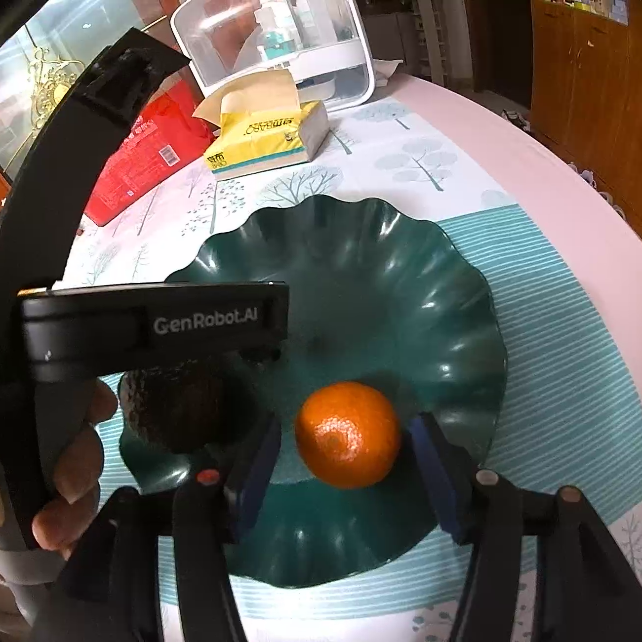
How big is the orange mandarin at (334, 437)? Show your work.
Actual size ~ 4.3 cm
Edge pixels: (296, 443), (400, 428)
Apparent size = sqrt((400 - 296)**2 + (443 - 428)**2) = 105 px
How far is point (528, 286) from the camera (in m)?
0.17
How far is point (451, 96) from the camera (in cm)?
33.5
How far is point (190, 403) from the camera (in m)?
0.13
